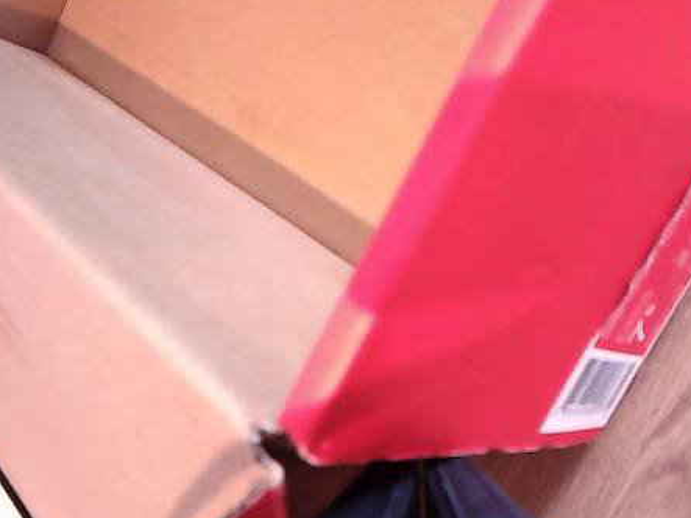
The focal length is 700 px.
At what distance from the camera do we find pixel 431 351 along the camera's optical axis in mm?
92

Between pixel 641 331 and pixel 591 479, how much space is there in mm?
49

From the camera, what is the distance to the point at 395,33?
231 millimetres

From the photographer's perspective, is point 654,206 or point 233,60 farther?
point 233,60

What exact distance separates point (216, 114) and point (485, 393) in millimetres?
203

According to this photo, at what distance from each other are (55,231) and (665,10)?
0.104 m

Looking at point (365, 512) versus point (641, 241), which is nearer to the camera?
point (365, 512)

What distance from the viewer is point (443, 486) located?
10.2 cm

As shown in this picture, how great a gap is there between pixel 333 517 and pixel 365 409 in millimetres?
18

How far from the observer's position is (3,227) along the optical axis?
150mm

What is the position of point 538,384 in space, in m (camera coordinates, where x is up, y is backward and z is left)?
(-0.022, -0.122, -0.034)

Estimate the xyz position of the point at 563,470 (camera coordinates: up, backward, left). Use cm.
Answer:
(-5.5, -17.9, -5.7)

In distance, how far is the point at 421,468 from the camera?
11.2 cm

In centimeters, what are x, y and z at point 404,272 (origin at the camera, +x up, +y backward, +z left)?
(-0.1, -8.0, -0.7)

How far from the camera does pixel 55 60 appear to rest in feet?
1.201

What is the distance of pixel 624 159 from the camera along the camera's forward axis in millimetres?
102

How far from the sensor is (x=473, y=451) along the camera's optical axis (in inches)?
4.59

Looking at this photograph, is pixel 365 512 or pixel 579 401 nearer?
pixel 365 512

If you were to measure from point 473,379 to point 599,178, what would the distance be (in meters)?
0.035

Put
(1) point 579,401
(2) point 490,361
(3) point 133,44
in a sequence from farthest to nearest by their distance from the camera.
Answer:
(3) point 133,44 → (1) point 579,401 → (2) point 490,361

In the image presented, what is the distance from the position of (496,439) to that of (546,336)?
21mm

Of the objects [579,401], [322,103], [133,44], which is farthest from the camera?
[133,44]

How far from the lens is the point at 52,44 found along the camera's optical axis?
370mm
